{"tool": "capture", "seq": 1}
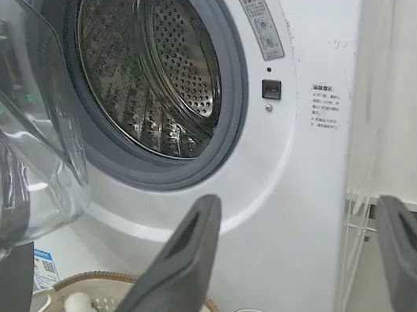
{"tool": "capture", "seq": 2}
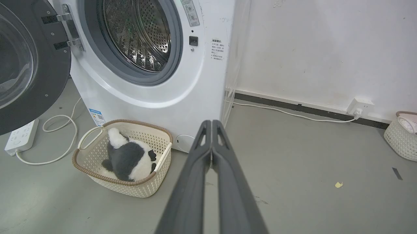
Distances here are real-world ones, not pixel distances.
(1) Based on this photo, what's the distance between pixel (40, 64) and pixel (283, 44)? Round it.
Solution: 38 inches.
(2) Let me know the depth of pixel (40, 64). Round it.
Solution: 18 inches.
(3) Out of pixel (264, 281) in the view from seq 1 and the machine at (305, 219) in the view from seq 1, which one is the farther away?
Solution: Pixel (264, 281) in the view from seq 1.
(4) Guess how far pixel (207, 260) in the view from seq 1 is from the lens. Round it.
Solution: 4 inches.
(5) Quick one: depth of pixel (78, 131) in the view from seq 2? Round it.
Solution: 31 inches.
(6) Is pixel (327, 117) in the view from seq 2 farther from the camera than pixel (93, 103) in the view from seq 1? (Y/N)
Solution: Y.
